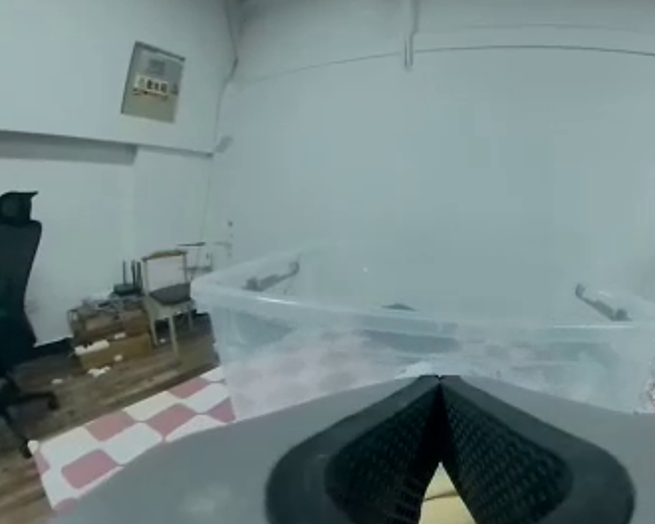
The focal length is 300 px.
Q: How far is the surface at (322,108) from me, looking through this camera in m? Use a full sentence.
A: The surface at (322,108) is at a depth of 2.02 metres.
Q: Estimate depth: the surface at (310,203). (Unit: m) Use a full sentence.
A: The depth at the surface at (310,203) is 2.18 metres.
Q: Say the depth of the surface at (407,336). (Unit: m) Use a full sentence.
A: From the lens, the surface at (407,336) is about 0.30 metres away.
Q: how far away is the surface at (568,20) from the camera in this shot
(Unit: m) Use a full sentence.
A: Along the camera's viewing axis, the surface at (568,20) is 0.98 metres out.
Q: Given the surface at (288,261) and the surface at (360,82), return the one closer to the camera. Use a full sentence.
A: Of the surface at (288,261) and the surface at (360,82), the one in front from the camera's view is the surface at (288,261).
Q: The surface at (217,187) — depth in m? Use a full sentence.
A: Measured from the camera, the surface at (217,187) is 2.77 metres away.
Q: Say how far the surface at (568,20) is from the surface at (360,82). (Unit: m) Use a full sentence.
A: The actual distance between the surface at (568,20) and the surface at (360,82) is close to 1.37 metres.
